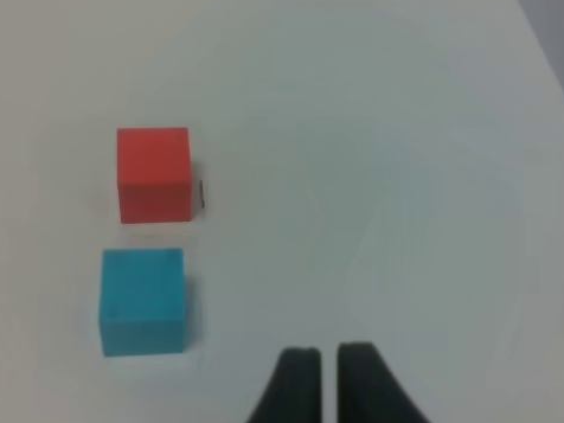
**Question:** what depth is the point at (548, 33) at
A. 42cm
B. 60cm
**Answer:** B

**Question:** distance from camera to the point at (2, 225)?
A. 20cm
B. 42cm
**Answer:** B

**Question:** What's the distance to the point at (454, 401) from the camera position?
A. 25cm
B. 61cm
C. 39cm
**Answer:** C

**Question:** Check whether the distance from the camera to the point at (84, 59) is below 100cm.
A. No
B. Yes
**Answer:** B

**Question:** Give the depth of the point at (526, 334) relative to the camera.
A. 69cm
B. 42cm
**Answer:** B

